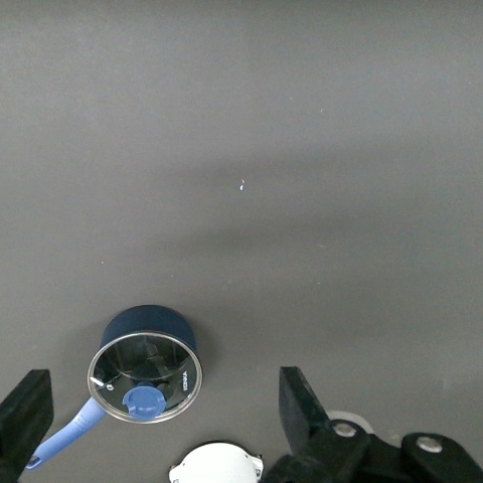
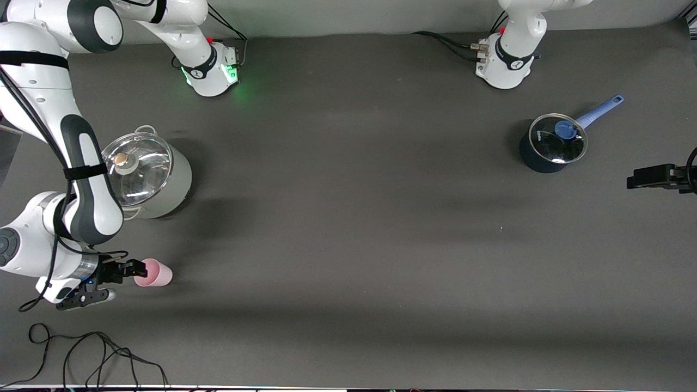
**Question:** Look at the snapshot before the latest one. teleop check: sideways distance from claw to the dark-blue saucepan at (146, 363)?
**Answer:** left 5.9 cm

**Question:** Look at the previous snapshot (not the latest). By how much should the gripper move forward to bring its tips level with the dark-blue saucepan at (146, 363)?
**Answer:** 41.8 cm

